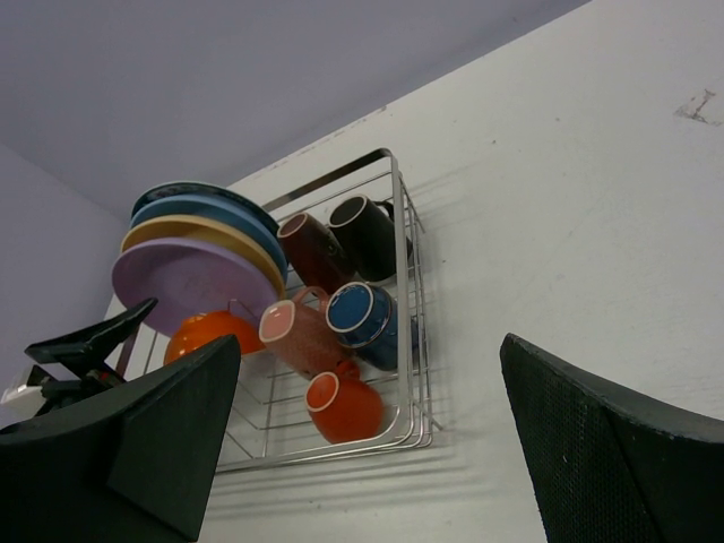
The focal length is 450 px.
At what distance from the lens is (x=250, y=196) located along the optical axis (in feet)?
2.663

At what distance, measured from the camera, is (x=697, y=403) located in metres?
0.313

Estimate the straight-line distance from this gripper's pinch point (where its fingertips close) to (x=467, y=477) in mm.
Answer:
281

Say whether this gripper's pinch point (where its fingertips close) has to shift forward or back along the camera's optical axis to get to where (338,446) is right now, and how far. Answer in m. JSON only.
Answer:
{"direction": "forward", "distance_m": 0.177}

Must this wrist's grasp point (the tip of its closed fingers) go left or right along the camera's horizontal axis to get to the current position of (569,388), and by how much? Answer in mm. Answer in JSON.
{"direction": "right", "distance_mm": 45}

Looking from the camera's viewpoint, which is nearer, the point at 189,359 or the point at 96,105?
the point at 189,359

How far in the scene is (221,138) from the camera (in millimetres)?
834

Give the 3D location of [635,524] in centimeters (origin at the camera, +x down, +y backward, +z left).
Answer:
(4.1, -7.3, -4.4)

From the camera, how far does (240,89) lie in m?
0.749

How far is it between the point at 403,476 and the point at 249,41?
0.649 metres

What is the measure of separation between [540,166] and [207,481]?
0.472 m

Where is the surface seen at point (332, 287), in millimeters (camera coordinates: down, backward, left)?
(11, -512, 45)

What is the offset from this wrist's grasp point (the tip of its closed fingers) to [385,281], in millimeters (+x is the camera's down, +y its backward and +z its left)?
(-15, -365, -18)

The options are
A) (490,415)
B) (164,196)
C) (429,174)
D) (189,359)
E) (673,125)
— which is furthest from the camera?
(429,174)

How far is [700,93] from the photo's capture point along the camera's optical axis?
0.430 metres

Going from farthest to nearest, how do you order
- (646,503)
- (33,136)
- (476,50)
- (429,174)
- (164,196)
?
(33,136) > (476,50) > (429,174) > (164,196) > (646,503)

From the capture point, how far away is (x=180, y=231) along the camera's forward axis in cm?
46.8

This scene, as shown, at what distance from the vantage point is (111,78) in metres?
0.737

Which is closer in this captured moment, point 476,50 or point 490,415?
point 490,415

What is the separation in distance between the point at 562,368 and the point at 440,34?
678mm

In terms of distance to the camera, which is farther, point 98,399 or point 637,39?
point 637,39

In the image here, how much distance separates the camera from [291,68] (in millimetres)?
714

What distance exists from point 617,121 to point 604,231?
139 millimetres

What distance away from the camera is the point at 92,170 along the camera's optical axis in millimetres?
909

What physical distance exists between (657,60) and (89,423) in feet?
1.964

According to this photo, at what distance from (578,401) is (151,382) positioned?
9.5cm

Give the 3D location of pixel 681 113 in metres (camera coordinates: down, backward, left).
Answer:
(-0.162, -0.431, -0.304)
